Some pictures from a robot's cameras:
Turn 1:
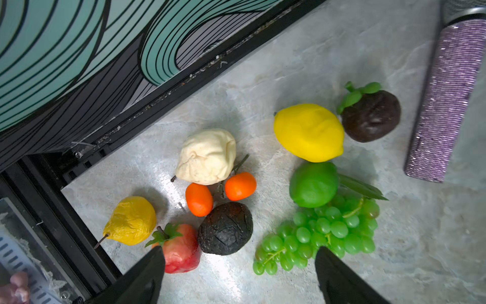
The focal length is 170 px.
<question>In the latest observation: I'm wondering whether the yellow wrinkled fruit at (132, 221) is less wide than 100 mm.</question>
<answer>yes</answer>
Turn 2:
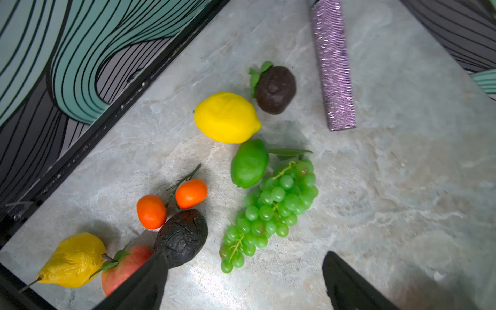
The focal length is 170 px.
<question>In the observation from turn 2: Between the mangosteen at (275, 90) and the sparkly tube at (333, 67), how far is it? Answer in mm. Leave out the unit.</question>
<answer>105</answer>
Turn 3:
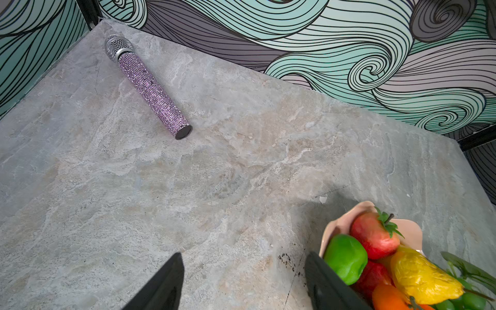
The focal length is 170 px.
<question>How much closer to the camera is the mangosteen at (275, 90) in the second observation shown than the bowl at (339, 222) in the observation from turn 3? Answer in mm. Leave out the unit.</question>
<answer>51</answer>
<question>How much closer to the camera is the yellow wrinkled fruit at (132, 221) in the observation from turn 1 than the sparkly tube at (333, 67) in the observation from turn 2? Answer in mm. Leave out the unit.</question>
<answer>49</answer>
